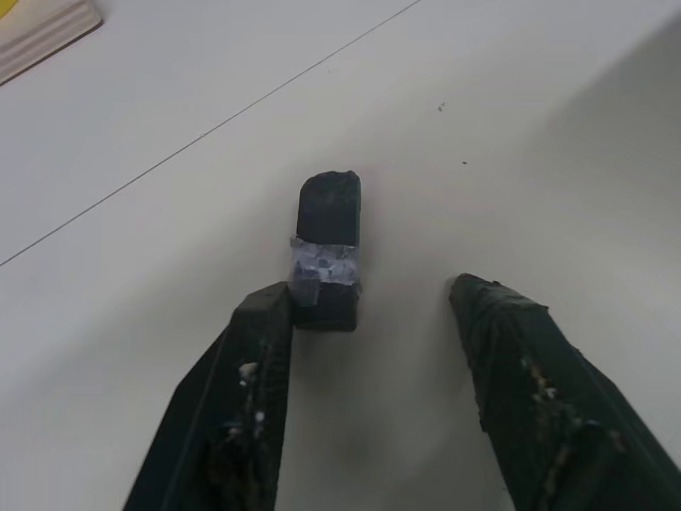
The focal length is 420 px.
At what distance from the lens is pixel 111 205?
133 millimetres

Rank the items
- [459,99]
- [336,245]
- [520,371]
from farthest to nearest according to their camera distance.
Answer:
[459,99] > [336,245] > [520,371]

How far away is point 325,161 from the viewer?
127 mm

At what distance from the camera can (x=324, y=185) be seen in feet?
0.350

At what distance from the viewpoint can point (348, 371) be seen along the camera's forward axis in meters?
0.103

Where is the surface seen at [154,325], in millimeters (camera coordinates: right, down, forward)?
(-52, 18, 116)

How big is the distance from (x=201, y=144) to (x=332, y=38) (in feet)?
0.191

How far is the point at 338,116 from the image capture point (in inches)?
5.22

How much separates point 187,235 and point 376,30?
9.4 cm

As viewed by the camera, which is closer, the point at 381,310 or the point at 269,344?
the point at 269,344

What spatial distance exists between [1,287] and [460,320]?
13.7 centimetres

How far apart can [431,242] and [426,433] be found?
0.047 meters

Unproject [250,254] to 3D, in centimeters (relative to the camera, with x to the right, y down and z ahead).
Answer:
(-2.6, -0.1, 11.9)

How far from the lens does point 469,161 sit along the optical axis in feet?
0.393

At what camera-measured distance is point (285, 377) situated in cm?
10.0

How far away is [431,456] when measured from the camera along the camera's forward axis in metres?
0.092

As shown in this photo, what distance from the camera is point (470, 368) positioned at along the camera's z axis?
0.098 m

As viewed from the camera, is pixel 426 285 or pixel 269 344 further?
pixel 426 285

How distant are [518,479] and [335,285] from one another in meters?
0.052

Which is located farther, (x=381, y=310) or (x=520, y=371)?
(x=381, y=310)

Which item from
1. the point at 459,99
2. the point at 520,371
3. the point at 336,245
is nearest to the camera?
the point at 520,371

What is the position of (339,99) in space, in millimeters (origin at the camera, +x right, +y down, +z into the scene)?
(-1, -51, 135)
